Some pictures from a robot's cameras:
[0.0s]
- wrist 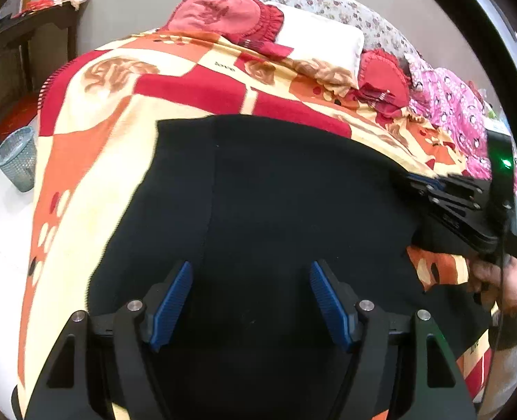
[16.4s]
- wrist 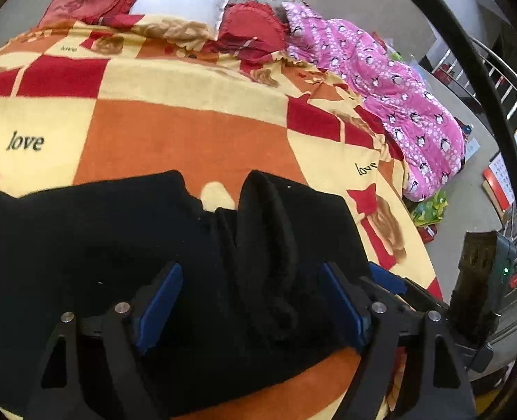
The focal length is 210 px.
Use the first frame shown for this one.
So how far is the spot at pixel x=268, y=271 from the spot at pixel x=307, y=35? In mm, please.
754 mm.
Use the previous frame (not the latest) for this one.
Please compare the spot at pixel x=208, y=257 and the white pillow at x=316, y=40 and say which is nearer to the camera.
The spot at pixel x=208, y=257.
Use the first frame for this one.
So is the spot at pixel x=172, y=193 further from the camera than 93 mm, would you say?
Yes.
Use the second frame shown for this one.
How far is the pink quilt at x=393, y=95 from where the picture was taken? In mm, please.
713 mm.
